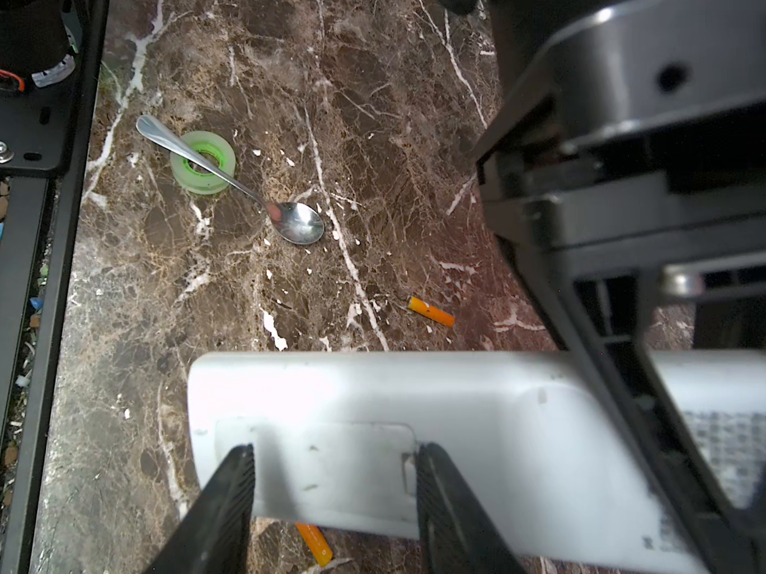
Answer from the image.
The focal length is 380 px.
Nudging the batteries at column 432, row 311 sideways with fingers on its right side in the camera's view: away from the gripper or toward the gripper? Toward the gripper.
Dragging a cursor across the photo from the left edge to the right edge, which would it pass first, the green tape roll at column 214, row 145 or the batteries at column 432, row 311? The green tape roll.
